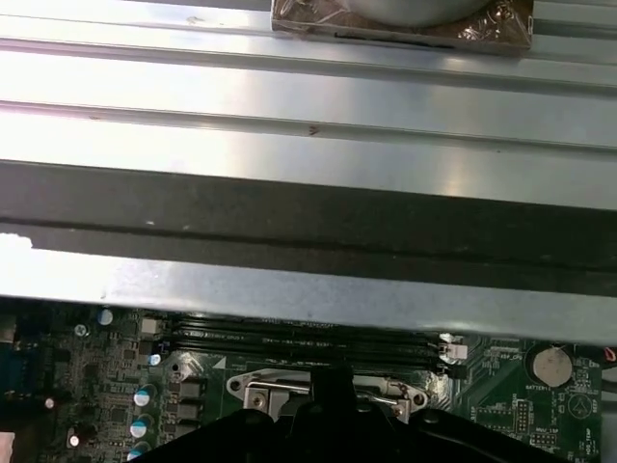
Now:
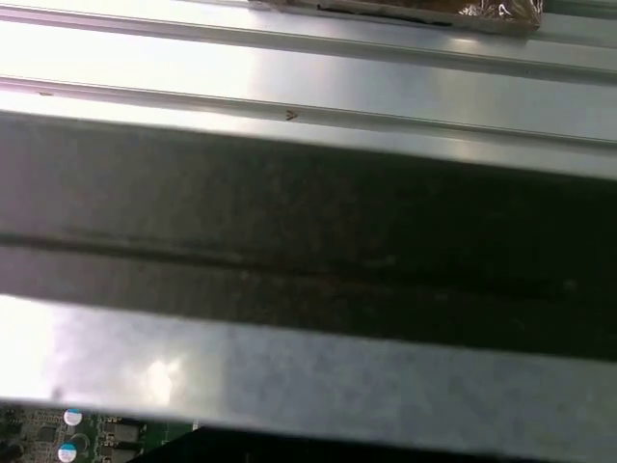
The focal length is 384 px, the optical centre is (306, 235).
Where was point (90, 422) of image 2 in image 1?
[152, 404]
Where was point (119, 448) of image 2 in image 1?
[181, 423]
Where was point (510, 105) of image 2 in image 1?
[507, 117]
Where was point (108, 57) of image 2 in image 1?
[149, 84]
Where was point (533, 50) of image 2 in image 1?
[527, 68]
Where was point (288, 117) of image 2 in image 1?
[311, 132]
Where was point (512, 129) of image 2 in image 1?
[509, 138]
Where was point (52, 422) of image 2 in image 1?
[121, 405]
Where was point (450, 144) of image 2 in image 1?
[455, 153]
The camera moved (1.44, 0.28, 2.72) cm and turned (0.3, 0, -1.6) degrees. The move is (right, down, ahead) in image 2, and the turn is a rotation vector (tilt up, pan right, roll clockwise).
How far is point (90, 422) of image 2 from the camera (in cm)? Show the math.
In image 1: (152, 404)
Lens distortion: small
Without the rotation = (152, 404) rotated by (-0.3, 0, 1.6) degrees = (147, 402)
Disparity in x = 147 - 90 = 57 px
Pixels from centre = 147 - 306 = -159 px
Depth = (focal length × move right - pixels from centre × move ahead) / disparity = (384 × 1.44 - (-159) × 2.72) / 57 = (552.96 - (-432.48)) / 57 = 985.44 / 57 = 17.3 cm
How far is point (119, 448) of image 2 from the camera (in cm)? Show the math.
In image 1: (181, 423)
Lens distortion: small
Without the rotation = (181, 423) rotated by (-0.3, 0, 1.6) degrees = (175, 422)
Disparity in x = 175 - 119 = 56 px
Pixels from centre = 175 - 306 = -131 px
Depth = (focal length × move right - pixels from centre × move ahead) / disparity = (384 × 1.44 - (-131) × 2.72) / 56 = (552.96 - (-356.32)) / 56 = 909.28 / 56 = 16.2 cm
